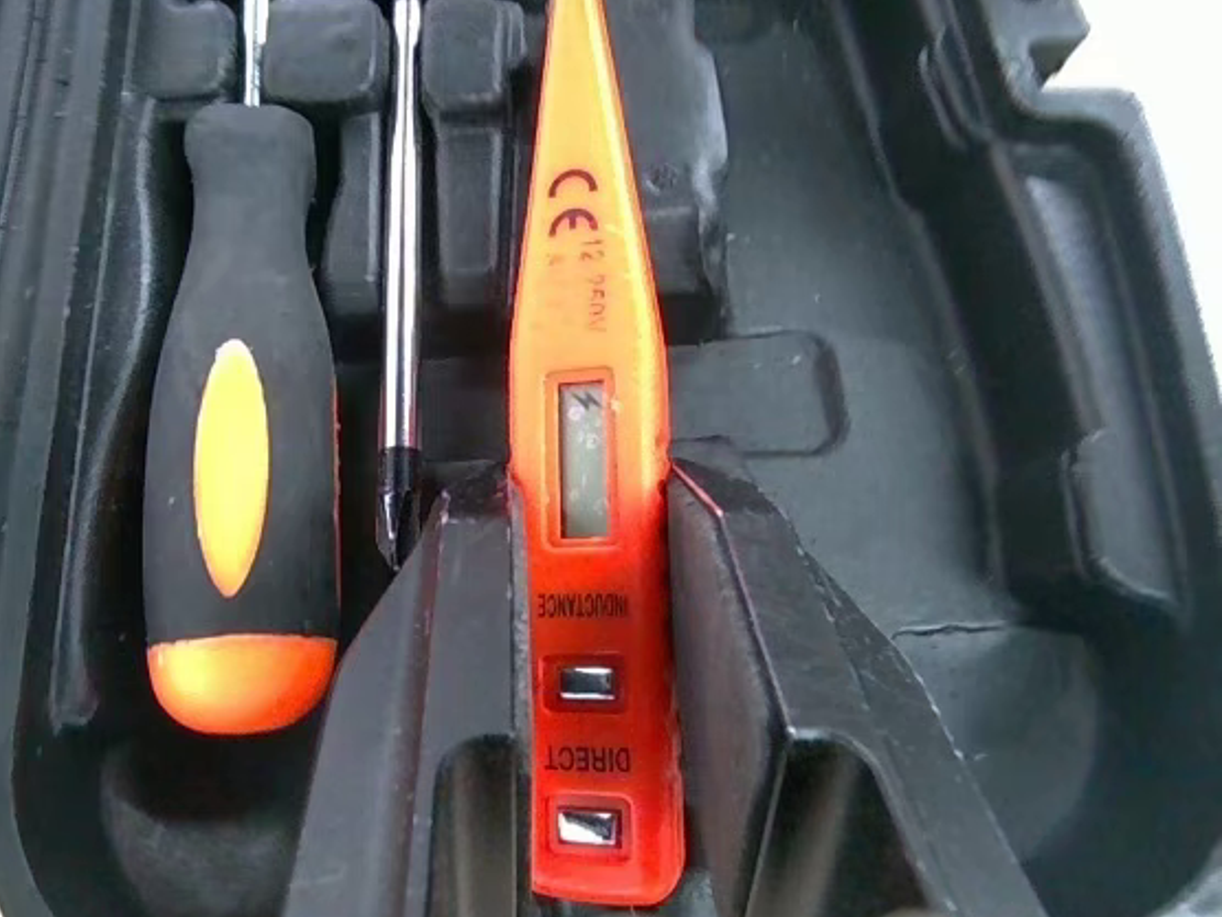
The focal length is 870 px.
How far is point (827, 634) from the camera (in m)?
0.07
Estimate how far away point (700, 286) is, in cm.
11.5
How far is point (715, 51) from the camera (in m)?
0.15
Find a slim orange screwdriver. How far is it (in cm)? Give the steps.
Position in the image: (590, 394)
Edges: (511, 414), (666, 409)
Apparent span = sqrt((666 - 511)^2 + (414 - 409)^2) = 155 px
Real span: about 1.7 cm
Distance from the camera = focal length * real span / apparent span = 870 * 1.7 / 155 = 9.5 cm
